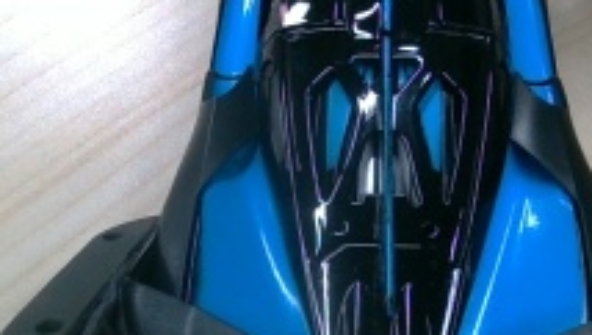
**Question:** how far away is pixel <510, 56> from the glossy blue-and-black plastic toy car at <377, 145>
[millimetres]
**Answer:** 30 millimetres

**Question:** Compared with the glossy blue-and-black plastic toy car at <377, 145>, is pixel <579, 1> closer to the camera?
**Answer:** no

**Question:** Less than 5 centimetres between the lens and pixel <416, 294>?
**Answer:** no

